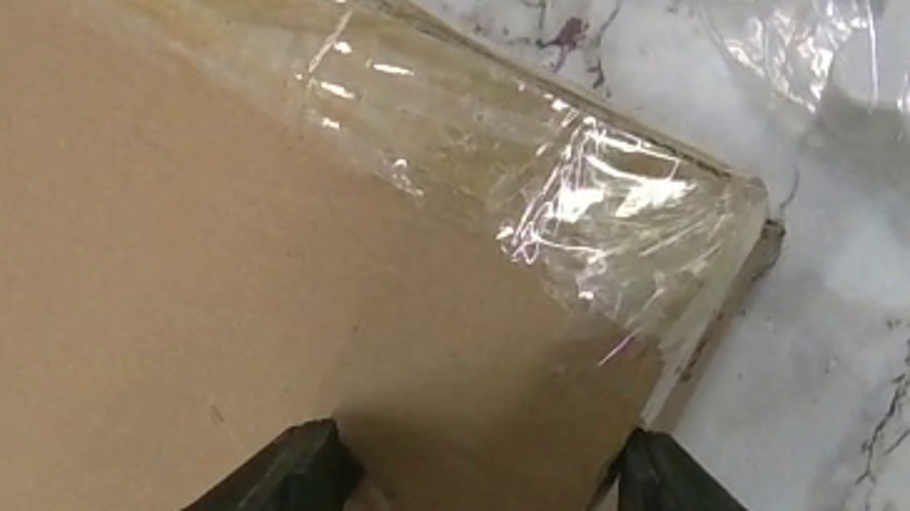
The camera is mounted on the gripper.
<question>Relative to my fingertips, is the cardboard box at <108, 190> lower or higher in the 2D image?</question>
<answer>Higher</answer>
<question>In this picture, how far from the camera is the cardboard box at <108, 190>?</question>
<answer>Approx. 6.4 inches</answer>
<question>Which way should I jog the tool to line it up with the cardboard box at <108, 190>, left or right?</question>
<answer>Left</answer>
